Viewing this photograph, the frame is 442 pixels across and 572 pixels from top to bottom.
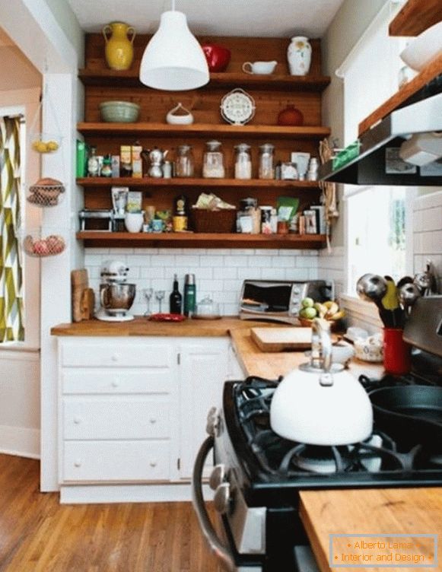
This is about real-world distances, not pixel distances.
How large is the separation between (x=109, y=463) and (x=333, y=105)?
243 centimetres

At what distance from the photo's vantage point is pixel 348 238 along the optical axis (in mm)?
3078

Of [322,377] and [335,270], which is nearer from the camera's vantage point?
[322,377]

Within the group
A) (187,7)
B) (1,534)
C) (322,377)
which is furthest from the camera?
(187,7)

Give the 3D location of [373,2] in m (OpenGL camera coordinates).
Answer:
(0.71, 1.32, -2.59)

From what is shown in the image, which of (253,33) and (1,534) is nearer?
(1,534)

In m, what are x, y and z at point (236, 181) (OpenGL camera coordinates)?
(0.10, 0.63, -3.36)

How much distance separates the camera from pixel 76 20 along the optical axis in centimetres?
332

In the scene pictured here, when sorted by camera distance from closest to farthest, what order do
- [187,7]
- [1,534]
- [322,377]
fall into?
[322,377], [1,534], [187,7]

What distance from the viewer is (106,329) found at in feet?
9.66

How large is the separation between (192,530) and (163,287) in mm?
1554

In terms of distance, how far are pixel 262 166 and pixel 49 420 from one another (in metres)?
1.97

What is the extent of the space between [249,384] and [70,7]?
262cm

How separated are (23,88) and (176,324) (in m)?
1.89

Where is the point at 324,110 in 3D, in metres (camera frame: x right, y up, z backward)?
(0.66, 1.13, -3.58)

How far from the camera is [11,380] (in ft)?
12.3

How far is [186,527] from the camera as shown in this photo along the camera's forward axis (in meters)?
2.71

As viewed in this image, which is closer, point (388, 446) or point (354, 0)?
point (388, 446)

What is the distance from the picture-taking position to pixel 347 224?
10.1ft

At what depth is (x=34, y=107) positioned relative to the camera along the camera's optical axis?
3605 mm

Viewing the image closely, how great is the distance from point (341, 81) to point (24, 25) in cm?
169

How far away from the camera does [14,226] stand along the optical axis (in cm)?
380

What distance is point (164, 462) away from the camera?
9.89 feet
